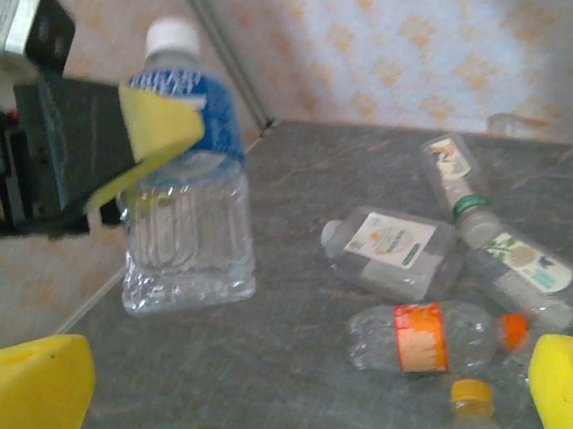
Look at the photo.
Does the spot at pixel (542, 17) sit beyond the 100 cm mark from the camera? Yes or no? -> no
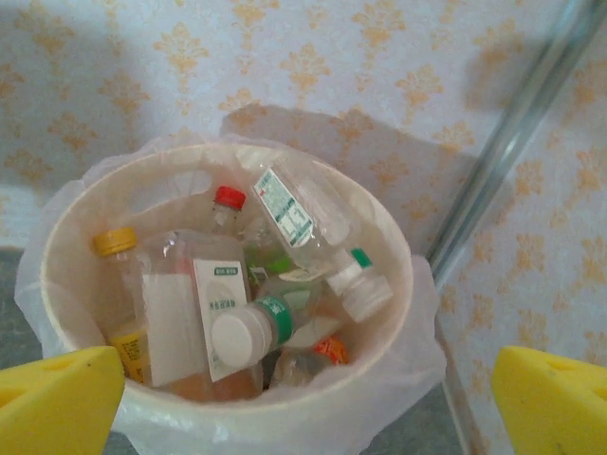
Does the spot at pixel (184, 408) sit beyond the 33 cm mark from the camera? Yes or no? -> no
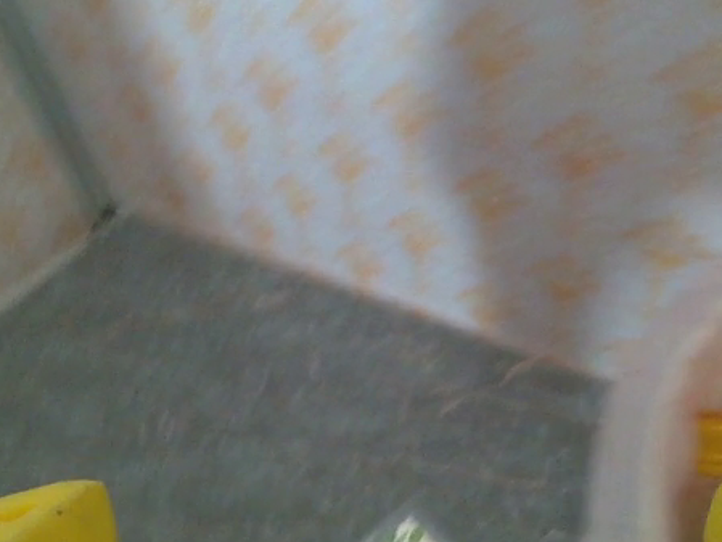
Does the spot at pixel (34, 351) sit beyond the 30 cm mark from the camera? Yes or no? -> yes
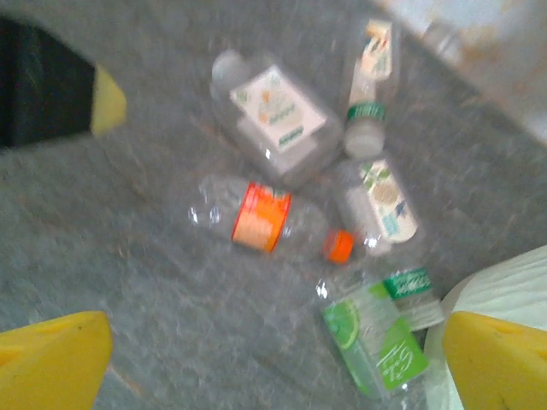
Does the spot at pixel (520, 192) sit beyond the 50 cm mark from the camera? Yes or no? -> no
